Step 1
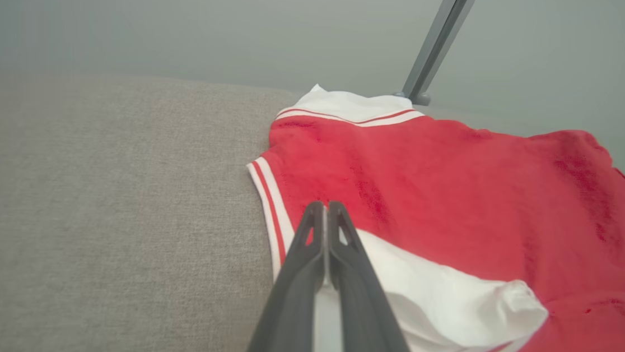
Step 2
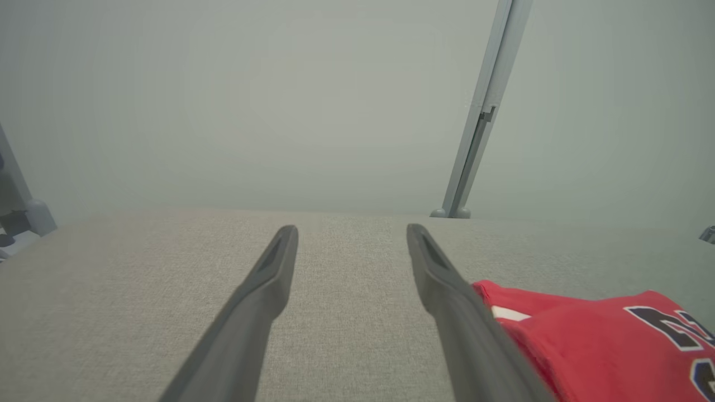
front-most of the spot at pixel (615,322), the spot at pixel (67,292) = the spot at pixel (615,322)
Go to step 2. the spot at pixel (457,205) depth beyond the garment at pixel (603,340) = 57.1cm
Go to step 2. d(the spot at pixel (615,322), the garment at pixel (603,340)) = 2.4cm
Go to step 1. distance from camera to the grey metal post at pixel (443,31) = 56.3cm
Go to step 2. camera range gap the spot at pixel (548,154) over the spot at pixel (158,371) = 51.9cm
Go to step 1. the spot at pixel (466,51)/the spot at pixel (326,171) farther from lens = the spot at pixel (466,51)
